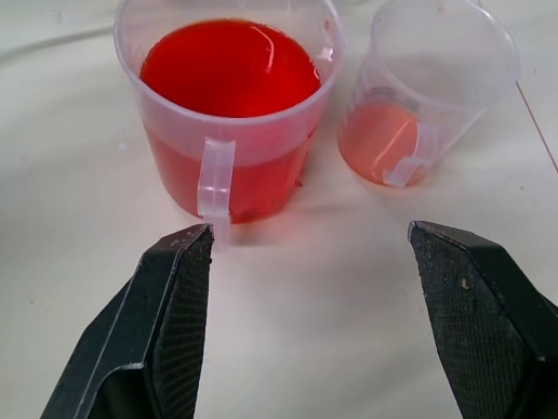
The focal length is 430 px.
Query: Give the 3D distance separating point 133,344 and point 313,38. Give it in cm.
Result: Approx. 18 cm
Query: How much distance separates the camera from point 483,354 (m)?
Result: Approx. 0.07 m
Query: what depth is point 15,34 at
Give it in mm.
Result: Approx. 280 mm
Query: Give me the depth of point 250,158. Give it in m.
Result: Approx. 0.18 m
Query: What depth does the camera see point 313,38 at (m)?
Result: Approx. 0.21 m
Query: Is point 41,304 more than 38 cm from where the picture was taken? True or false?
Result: False
